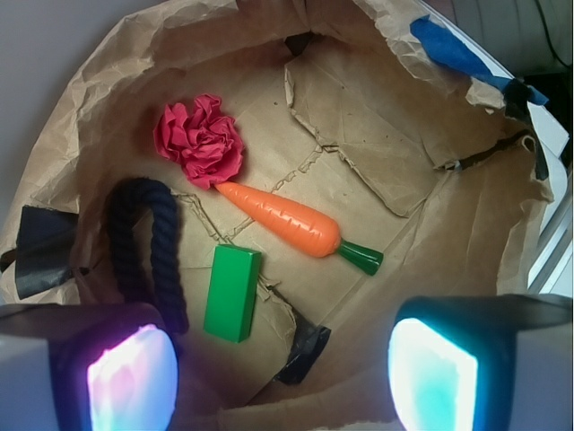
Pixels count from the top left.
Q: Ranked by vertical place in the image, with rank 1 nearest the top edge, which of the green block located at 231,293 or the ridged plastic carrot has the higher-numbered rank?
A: the green block
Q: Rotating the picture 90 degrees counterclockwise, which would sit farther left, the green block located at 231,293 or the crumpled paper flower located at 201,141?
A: the crumpled paper flower
